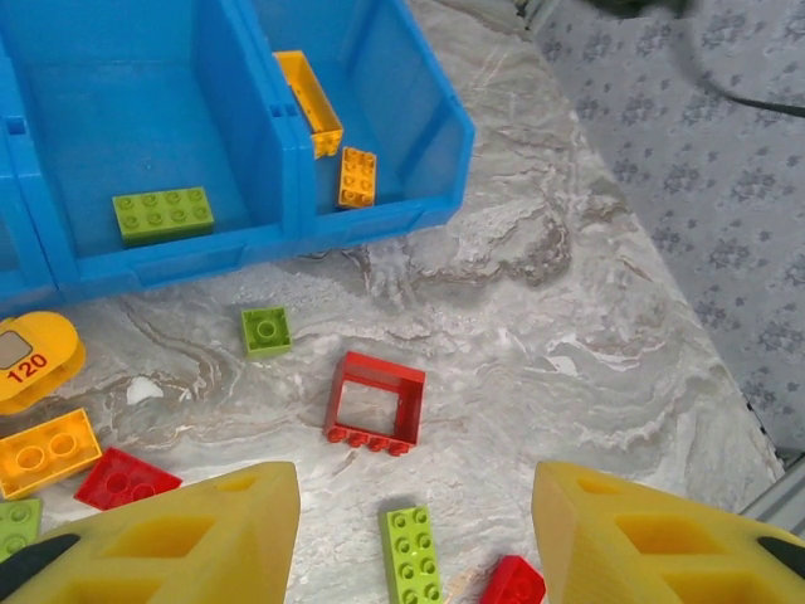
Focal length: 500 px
Query: My camera shows the blue tray @ (130, 95); should I move up or down in this frame to point straight at it?
Result: Up
Query: My fingers vs the lime green brick @ (267, 334): how far apart, left to right (centimeters)?
Result: 10.9 cm to the left
Query: how far left or right do the fingers have to go to be in line with the blue tray @ (130, 95)
(Unit: centimeters)
Result: 24.0 cm to the left
Query: Would the gripper still be short of the blue tray @ (130, 95) after advancing 20 cm in the direction it points?
Result: Yes
Query: In this picture, how far from the camera is the lime green brick @ (267, 334) (centimeters)?
Result: About 36.7 cm
